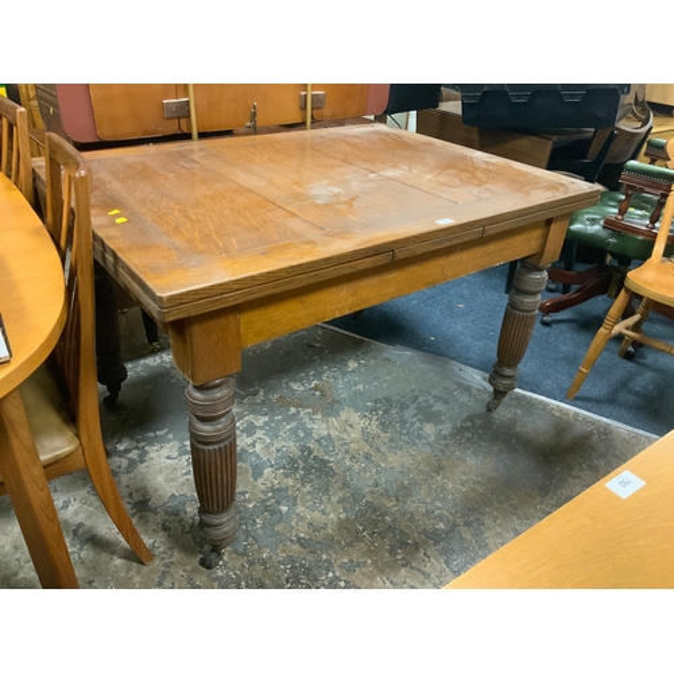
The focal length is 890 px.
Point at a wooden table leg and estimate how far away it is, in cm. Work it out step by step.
Pixel: (210, 419)
Opposite edges: (205, 314), (216, 562)
Apparent size = sqrt((216 - 205)^2 + (562 - 314)^2) = 248 px
Actual size: about 58.0 cm
Distance = focal length * actual size / apparent size = 890 * 58.0 / 248 = 208.1 cm
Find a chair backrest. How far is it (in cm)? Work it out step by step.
Pixel: (77, 275)
Opposite edges: (64, 140), (85, 440)
Apparent size = sqrt((85 - 64)^2 + (440 - 140)^2) = 301 px
Actual size: about 67.1 cm
Distance = focal length * actual size / apparent size = 890 * 67.1 / 301 = 198.4 cm
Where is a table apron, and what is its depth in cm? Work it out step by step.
Pixel: (341, 298)
Opposite edges: (174, 352), (565, 225)
Apparent size = sqrt((565 - 174)^2 + (352 - 225)^2) = 411 px
Actual size: about 97.6 cm
Distance = focal length * actual size / apparent size = 890 * 97.6 / 411 = 211.3 cm
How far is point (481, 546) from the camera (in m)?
2.496
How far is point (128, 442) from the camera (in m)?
2.797
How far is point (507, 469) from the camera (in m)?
2.777
